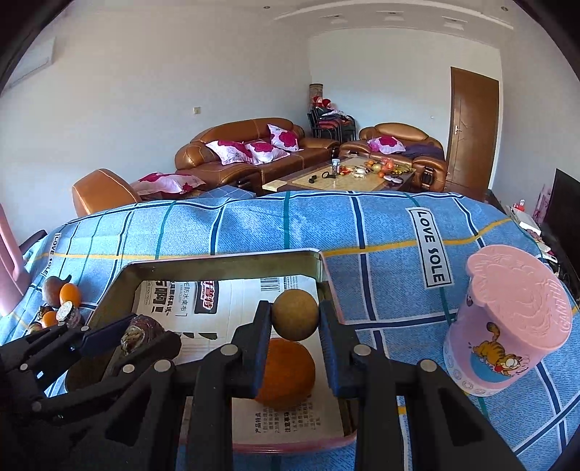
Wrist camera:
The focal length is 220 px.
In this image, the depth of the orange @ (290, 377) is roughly 11.0 cm.
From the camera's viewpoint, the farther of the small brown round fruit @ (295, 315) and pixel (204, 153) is pixel (204, 153).
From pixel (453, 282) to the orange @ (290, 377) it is 18.4 cm.
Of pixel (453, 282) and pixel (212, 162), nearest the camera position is pixel (453, 282).
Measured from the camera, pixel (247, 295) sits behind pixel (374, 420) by 15.8 cm.
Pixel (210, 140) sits 211.6 cm from the camera.
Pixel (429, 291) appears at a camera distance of 18.5 cm.
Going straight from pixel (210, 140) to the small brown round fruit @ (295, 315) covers 252.6 cm.
